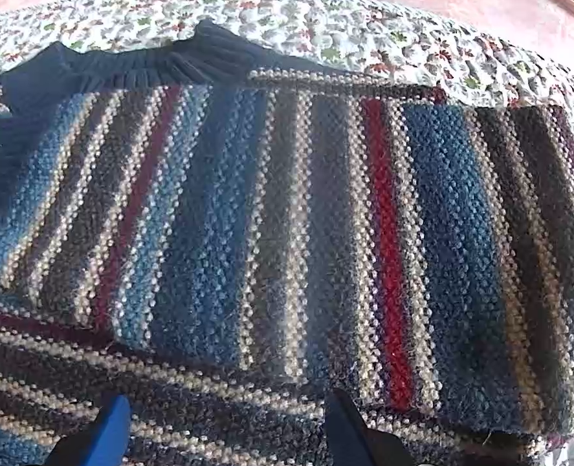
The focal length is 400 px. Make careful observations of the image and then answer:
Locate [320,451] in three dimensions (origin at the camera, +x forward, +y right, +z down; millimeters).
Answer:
(135, 15, 82)

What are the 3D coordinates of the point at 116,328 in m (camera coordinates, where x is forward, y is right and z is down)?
(0.145, -0.068, 0.037)

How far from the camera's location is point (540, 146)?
0.175m

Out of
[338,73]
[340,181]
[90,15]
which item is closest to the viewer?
[340,181]

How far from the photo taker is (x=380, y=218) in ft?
0.569

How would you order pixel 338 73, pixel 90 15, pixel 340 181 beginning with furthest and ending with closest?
pixel 90 15 → pixel 338 73 → pixel 340 181

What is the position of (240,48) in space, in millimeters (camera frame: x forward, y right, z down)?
(237, -26, -120)

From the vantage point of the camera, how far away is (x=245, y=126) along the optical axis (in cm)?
19.9

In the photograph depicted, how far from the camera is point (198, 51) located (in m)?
0.239

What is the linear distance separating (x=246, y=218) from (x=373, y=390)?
0.088m

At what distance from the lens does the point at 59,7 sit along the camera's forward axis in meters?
0.315

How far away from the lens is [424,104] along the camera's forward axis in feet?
0.671

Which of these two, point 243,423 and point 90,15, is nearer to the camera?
point 243,423

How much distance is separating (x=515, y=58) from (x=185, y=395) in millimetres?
341

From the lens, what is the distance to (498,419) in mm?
126

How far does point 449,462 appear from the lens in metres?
0.132

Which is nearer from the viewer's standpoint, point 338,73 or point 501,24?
point 338,73

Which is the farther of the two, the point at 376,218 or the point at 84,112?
the point at 84,112

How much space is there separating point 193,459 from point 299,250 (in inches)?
3.75

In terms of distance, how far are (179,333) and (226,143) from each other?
9.7 centimetres

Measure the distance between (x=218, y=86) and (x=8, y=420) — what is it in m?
0.204

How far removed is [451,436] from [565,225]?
4.22 inches

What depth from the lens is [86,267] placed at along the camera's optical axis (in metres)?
0.162
